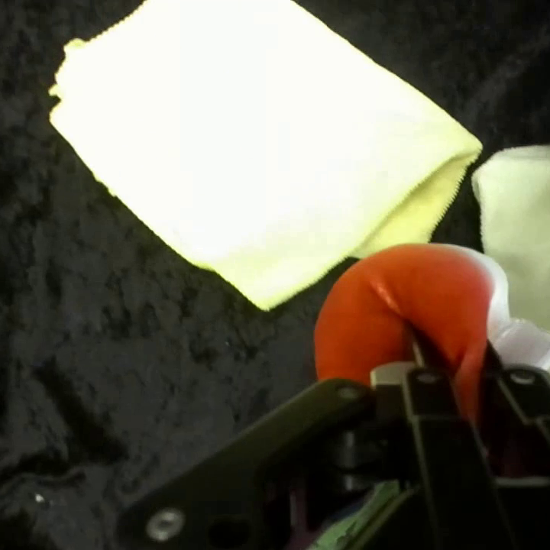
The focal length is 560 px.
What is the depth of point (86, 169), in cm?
31.5
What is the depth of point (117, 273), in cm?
31.5
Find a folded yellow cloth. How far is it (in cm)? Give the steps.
Pixel: (277, 146)
Edge pixels: (171, 248), (329, 28)
Size in the image = √((329 - 171)² + (248 - 28)²) = 271 px
Actual size ≈ 12.7 cm
Distance from the camera = focal length × actual size / size in the image = 560 × 12.7 / 271 = 26.2 cm
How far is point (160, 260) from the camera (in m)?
0.31
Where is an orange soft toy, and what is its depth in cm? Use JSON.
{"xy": [378, 305], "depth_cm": 16.3}
